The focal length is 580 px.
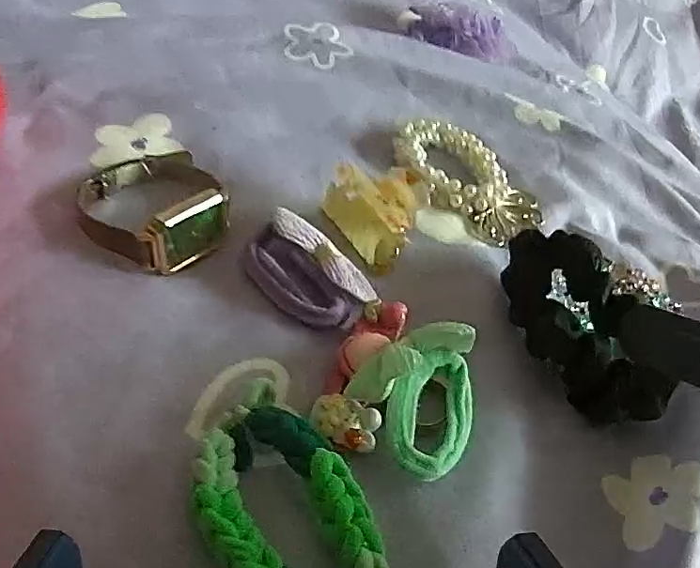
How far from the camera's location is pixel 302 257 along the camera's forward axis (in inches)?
8.04

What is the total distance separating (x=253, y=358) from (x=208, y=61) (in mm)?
200

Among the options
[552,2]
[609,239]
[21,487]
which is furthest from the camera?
[552,2]

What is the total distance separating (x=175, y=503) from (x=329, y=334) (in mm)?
80

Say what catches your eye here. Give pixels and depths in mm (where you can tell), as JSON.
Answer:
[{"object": "green braided band", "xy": [291, 526]}, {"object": "yellow clip", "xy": [367, 209], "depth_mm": 221}, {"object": "watch", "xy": [156, 220], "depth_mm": 191}, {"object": "purple hair tie", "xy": [307, 272]}, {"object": "light green tie", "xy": [433, 408]}, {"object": "pearl band", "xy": [451, 178]}]

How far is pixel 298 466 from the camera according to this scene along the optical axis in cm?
14.3

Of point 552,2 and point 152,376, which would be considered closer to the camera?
point 152,376

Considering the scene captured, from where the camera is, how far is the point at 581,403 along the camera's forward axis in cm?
19.3

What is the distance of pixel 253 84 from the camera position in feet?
0.978

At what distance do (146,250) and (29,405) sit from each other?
70mm

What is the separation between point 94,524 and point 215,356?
0.067 metres

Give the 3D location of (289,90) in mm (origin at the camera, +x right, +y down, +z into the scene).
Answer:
(-30, -105, 301)

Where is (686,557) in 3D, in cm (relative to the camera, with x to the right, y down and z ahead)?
(10.5, 7.7, 14.1)

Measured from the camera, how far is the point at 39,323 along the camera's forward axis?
6.71 inches

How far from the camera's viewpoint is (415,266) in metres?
0.236

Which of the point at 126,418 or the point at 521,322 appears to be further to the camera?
the point at 521,322

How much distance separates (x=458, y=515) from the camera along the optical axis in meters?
0.150

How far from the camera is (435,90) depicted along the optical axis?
341mm
